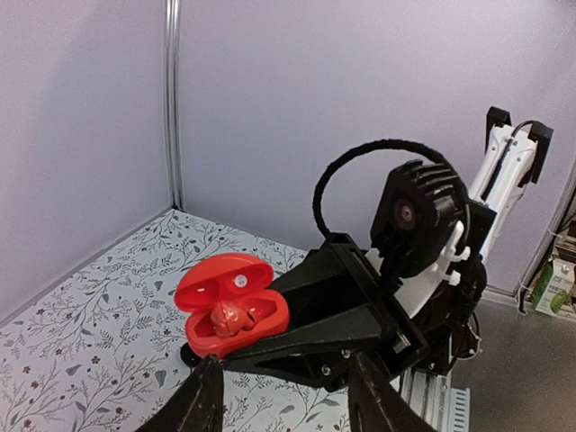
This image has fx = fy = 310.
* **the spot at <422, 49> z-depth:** 20.5 inches.
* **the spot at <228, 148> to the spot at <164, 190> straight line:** 10.0 inches.
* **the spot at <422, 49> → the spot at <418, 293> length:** 21.9 inches.
